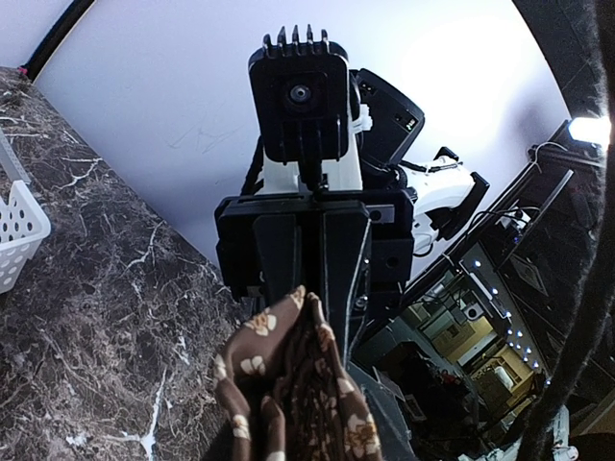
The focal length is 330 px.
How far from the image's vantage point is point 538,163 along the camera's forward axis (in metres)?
0.687

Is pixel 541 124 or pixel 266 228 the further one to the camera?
pixel 541 124

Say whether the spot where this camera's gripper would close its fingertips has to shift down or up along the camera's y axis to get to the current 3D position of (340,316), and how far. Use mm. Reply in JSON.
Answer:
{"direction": "up", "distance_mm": 25}

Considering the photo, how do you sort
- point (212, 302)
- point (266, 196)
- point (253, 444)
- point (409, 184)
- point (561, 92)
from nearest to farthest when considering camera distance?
point (253, 444)
point (266, 196)
point (409, 184)
point (212, 302)
point (561, 92)

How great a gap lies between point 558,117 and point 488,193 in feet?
1.087

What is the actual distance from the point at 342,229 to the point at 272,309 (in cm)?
5.7

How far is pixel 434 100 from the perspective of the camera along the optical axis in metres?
0.635

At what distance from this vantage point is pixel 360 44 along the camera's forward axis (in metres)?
0.591

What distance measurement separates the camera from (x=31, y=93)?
44.5 cm

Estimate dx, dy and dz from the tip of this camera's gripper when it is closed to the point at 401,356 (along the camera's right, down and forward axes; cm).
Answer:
(123.7, 146.0, 359.7)

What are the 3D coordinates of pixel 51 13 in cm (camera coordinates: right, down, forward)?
(-51.8, -45.6, 44.4)

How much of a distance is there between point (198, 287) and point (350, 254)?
0.436 meters

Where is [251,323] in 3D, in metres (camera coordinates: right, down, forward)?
(-0.013, 0.024, 0.086)

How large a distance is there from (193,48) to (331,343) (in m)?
0.661

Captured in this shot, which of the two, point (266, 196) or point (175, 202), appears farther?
point (175, 202)

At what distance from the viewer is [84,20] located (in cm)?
51.5

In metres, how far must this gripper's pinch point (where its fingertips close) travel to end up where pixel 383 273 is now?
0.095

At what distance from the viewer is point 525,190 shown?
708mm

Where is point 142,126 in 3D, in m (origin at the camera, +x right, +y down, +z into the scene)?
(-0.320, -0.216, 0.599)

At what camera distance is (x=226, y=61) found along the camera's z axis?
0.582m

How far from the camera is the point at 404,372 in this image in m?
3.497

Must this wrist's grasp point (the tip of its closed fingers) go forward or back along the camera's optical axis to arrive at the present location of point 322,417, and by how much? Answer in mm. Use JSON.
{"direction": "back", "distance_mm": 21}

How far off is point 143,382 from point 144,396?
16mm

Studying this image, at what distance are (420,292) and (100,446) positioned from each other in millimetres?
718

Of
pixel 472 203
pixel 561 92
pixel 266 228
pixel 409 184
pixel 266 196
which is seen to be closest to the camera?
pixel 266 228

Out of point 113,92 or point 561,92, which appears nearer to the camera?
point 113,92

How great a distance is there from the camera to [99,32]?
529mm
